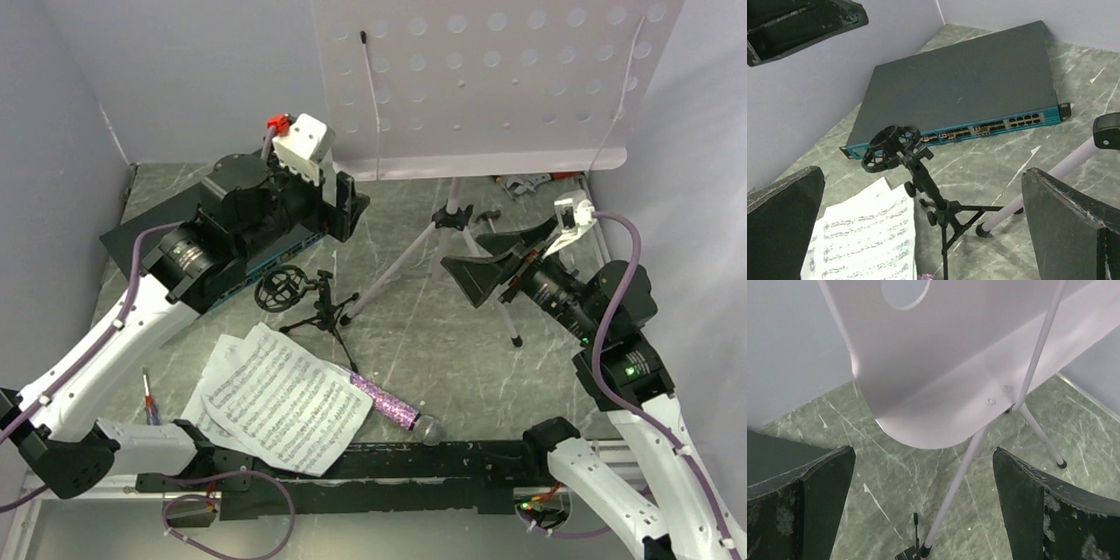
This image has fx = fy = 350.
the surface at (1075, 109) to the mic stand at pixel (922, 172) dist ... 0.351 meters.
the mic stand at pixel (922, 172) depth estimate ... 0.435 meters.
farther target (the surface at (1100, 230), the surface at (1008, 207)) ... The surface at (1008, 207).
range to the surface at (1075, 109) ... 0.633 meters.
